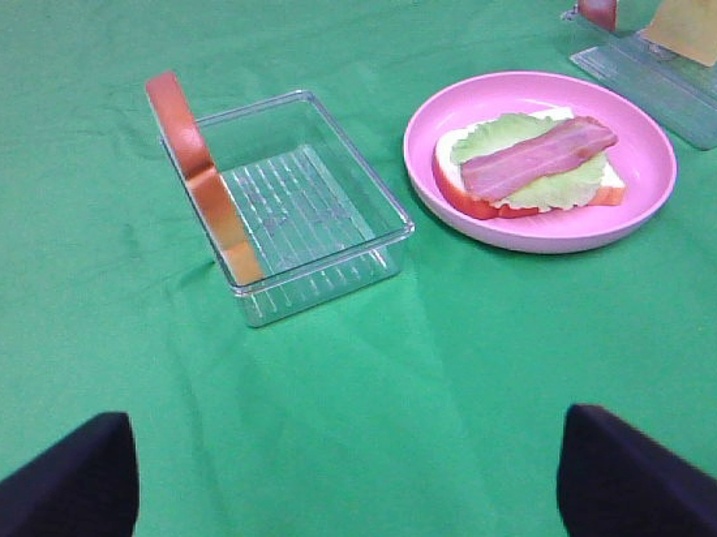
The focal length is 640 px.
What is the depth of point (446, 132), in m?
0.565
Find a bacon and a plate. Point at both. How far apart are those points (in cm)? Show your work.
Bacon: pixel (497, 175), depth ≈ 49.4 cm
Plate: pixel (642, 155), depth ≈ 52.8 cm
Offset across the image ≈ 12.7 cm
Depth offset = 52.8 - 49.4 = 3.4 cm
Straight-line distance = √(offset across the image² + depth offset²) = √(12.7² + 3.4²) = 13.1 cm
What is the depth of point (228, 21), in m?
0.728
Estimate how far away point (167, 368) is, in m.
0.427
